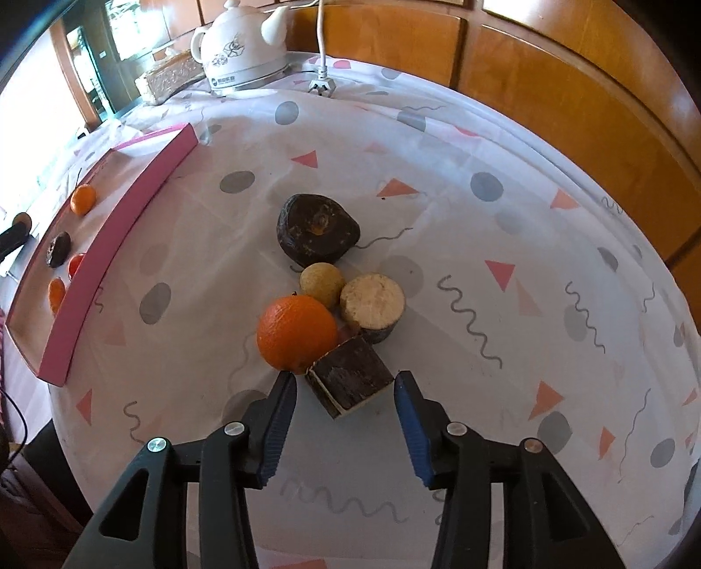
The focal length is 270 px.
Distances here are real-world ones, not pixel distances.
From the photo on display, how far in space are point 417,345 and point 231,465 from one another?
0.387 ft

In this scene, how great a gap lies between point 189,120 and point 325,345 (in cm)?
39.3

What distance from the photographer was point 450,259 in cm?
17.5

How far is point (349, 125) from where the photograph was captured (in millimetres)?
227

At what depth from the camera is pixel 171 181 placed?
0.214m

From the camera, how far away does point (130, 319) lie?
0.151m

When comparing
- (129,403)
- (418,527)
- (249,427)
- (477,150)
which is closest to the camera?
(249,427)

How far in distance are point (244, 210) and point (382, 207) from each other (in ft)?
0.348

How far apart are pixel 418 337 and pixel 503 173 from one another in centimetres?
17.5

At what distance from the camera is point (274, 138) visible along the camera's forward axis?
23.2 centimetres

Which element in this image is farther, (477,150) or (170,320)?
(477,150)

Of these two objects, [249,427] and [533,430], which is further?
[533,430]

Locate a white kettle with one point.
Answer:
(241,47)

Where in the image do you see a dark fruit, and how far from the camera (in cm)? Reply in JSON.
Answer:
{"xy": [317, 229], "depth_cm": 15.6}

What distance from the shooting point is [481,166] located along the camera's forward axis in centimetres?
19.8

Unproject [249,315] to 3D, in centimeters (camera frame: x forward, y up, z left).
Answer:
(15.5, -0.6, 5.7)

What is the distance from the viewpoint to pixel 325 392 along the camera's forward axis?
0.362 ft

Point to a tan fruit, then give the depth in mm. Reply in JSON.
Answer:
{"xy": [320, 283], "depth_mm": 144}

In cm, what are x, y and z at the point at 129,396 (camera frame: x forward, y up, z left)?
(12.8, -6.0, 14.1)

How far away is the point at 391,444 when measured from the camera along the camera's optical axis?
0.126m
